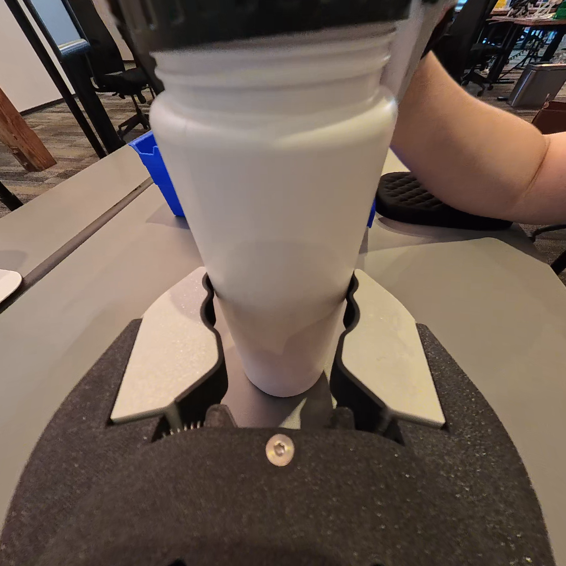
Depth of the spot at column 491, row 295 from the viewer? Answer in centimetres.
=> 24.8
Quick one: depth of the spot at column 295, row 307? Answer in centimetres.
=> 9.6
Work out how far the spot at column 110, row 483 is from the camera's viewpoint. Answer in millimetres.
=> 44
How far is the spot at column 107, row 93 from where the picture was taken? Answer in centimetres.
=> 410.5
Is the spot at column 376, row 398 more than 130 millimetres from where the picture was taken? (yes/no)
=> no
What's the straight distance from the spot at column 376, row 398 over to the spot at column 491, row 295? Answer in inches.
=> 10.5
